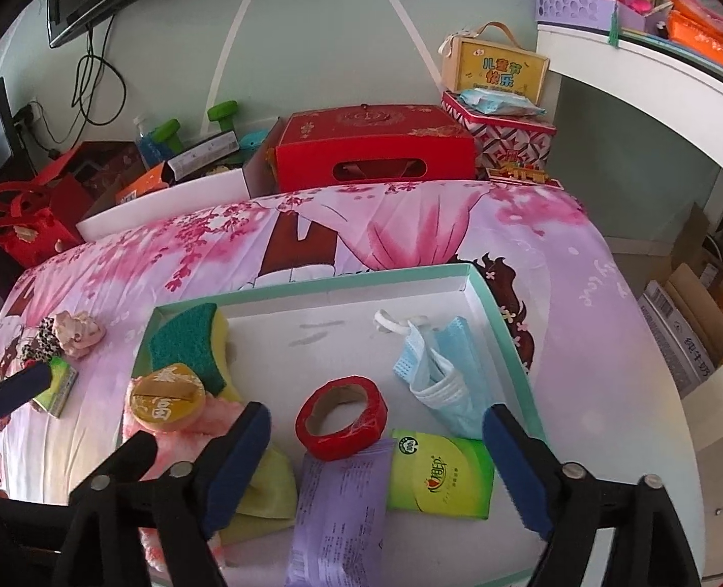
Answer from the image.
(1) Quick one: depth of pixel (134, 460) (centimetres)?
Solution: 8.5 centimetres
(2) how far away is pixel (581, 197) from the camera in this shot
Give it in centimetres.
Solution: 80.5 centimetres
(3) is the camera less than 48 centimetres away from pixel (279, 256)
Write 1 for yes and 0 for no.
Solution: 1
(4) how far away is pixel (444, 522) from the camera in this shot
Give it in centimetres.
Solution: 14.4 centimetres
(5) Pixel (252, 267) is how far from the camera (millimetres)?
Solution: 320 millimetres
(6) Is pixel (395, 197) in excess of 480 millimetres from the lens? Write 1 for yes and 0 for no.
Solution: 0
